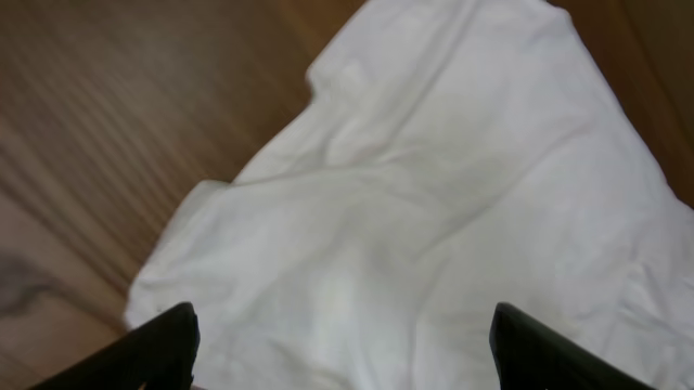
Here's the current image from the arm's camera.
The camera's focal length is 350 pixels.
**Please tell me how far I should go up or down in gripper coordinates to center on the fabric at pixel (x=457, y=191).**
Down by 67 mm

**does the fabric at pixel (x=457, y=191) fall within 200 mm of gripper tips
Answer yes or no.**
No

